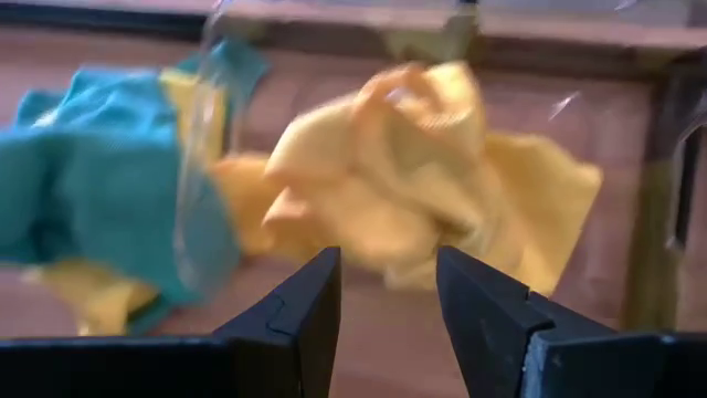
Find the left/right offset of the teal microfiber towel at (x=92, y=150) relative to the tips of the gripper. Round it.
Around 17 centimetres left.
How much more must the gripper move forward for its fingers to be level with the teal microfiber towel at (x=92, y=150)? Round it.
About 11 centimetres, forward only.
